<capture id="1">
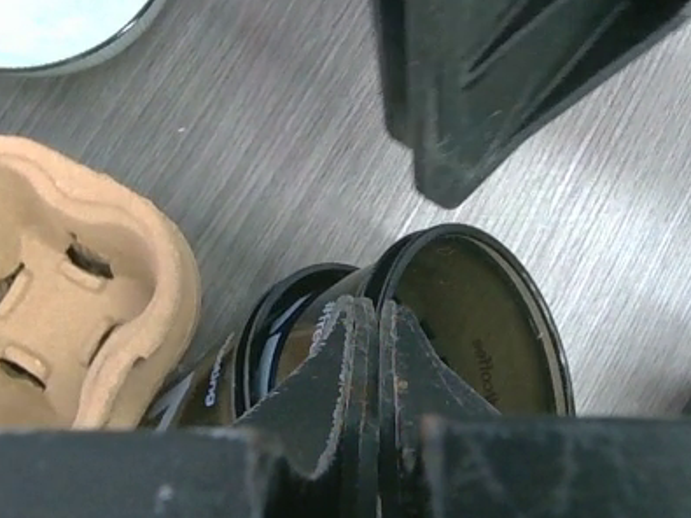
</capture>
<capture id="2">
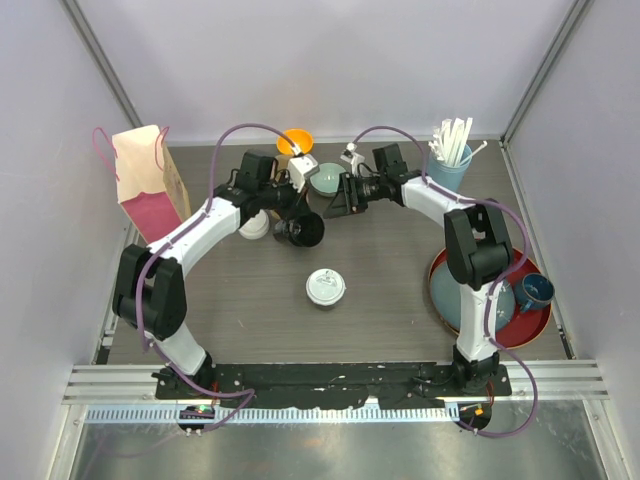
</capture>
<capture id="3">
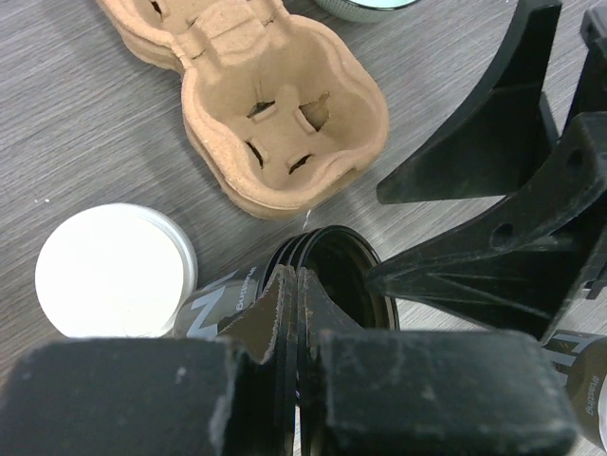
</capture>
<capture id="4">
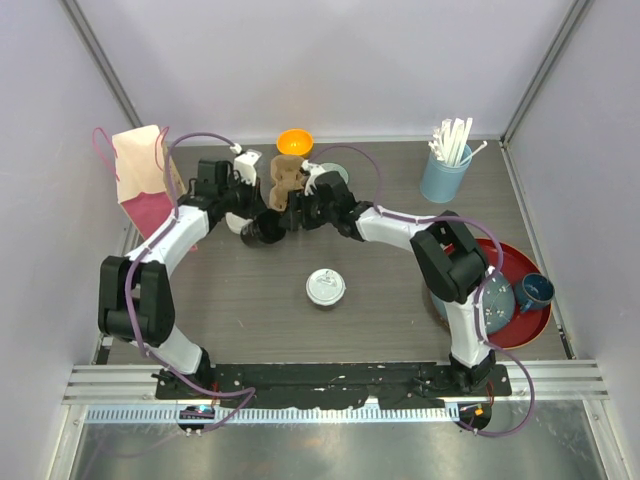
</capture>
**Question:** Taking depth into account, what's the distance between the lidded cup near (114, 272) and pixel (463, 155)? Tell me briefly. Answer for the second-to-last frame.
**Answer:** roughly 20.7 cm

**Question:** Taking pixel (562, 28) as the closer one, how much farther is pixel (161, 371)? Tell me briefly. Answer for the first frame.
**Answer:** The gap is 8.5 cm.

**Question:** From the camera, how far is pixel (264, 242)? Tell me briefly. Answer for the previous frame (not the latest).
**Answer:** It's roughly 27.0 cm from the lens.

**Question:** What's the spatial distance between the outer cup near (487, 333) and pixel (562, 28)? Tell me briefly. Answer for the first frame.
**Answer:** Somewhere around 9.8 cm.

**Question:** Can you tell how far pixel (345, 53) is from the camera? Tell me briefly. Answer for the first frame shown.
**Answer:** Estimated at 30.3 cm.

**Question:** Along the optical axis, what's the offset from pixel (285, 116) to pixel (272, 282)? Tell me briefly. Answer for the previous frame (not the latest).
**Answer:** Just about -12.4 cm.

